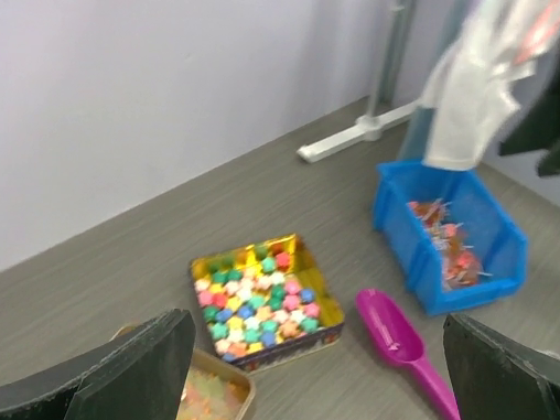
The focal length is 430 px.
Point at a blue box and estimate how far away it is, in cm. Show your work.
Position in the image: (499, 245)
Edges: (413, 162), (487, 302)
Size in pixels = √((487 − 413)² + (302 − 162)²) = 158 px
True size ≈ 25.5 cm
Distance from the camera = focal length × true size / size in pixels = 430 × 25.5 / 158 = 69.4 cm
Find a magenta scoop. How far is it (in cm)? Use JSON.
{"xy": [399, 344], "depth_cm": 58.5}
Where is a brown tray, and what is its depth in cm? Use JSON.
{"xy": [206, 363], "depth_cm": 52.5}
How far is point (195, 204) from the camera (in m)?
0.74
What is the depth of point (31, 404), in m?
0.07
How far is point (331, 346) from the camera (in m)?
0.60
